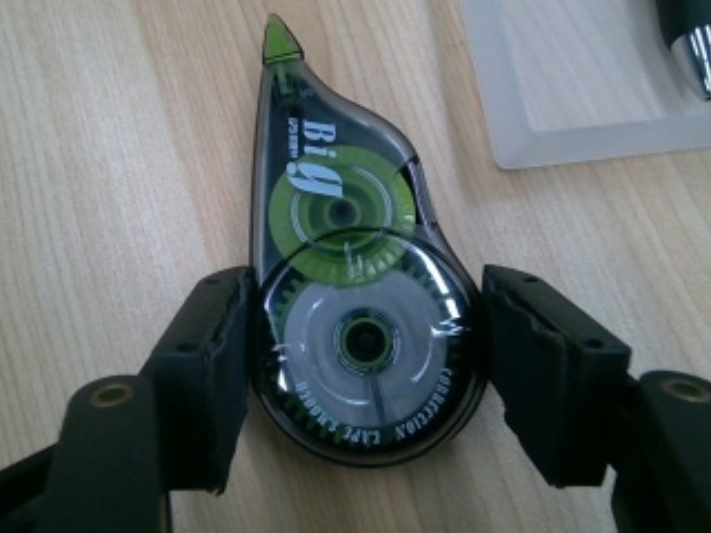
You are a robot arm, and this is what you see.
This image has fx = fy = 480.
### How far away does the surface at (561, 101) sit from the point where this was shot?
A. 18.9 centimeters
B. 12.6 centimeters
B

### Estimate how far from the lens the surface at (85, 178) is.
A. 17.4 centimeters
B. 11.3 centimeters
B

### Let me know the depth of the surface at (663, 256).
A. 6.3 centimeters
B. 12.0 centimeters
B

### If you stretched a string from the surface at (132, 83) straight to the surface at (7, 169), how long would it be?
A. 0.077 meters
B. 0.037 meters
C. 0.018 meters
B

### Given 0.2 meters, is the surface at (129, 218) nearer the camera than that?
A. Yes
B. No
A

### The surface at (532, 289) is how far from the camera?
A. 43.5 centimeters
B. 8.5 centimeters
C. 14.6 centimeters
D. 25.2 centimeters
B

